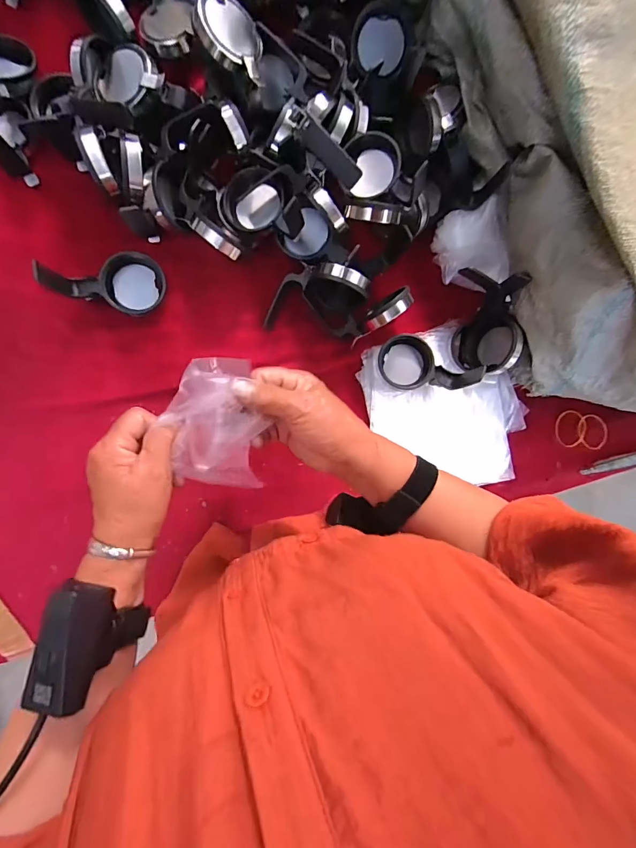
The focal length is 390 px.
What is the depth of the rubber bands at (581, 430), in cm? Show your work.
Opposite edges: (554, 430), (608, 430)
True size ≈ 7.7 cm
Size in the image = 608 − 554 = 54 px
Distance from the camera = focal length × true size ÷ size in the image = 390 × 7.7 ÷ 54 = 55.6 cm
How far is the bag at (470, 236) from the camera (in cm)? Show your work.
Opposite edges: (495, 193), (495, 281)
True size ≈ 11.2 cm
Size in the image = 281 − 193 = 88 px
Distance from the camera = focal length × true size ÷ size in the image = 390 × 11.2 ÷ 88 = 49.6 cm
